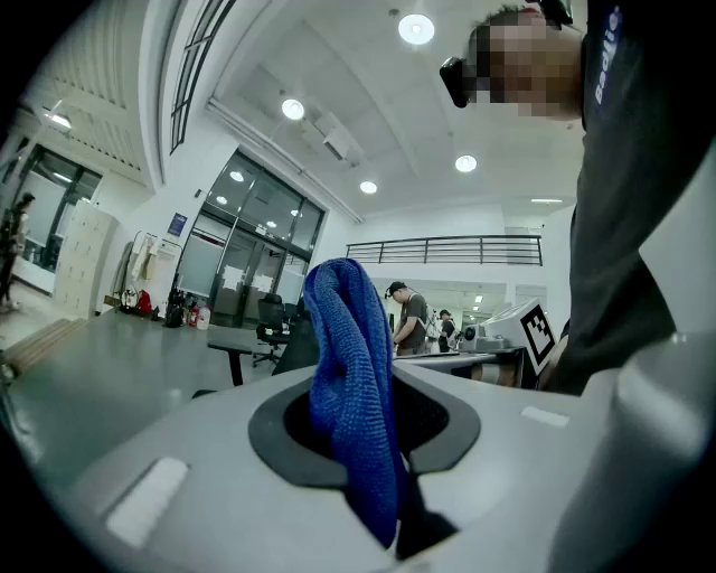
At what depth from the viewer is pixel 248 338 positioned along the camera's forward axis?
327.0 centimetres

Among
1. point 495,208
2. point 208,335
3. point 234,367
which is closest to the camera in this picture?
point 234,367

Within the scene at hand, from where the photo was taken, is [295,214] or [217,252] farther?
[295,214]

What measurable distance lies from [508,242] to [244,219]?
6.711 metres

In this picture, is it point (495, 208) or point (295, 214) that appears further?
point (295, 214)

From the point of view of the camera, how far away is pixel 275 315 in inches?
107.37

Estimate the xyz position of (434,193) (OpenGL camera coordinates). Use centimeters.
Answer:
(238.3, 285.8, -481.9)

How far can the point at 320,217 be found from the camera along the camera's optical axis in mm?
5770

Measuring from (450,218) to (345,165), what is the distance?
11.779 ft

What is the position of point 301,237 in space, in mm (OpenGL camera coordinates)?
(-1934, 1446, -5285)

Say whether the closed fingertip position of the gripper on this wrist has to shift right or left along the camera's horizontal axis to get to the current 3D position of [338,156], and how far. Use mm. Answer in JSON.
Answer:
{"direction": "left", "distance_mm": 530}

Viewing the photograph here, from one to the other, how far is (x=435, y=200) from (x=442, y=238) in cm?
148.0

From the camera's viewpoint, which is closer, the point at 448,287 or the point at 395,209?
the point at 448,287

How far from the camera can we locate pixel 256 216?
3993 mm

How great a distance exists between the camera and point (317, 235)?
563.1 cm

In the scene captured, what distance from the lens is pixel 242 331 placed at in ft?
11.739

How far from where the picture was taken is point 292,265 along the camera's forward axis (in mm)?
5081

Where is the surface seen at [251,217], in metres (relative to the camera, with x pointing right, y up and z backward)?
(-2.902, 1.705, -3.876)

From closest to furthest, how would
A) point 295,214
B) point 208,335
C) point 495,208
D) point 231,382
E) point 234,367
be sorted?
point 234,367
point 231,382
point 208,335
point 495,208
point 295,214

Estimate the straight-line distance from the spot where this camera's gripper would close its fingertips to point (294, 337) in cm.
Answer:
89.7

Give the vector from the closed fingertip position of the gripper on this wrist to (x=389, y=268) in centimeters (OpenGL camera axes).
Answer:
(88.8, 47.3, -497.3)

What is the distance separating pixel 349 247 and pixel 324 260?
1.219 m

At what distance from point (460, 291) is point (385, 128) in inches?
194.00

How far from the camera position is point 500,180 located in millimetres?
3510

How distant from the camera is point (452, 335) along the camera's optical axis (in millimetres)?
3007

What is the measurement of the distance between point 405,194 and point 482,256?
128.28 inches

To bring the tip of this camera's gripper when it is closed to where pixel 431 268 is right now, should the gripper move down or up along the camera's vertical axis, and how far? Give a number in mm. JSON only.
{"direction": "up", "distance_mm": 427}
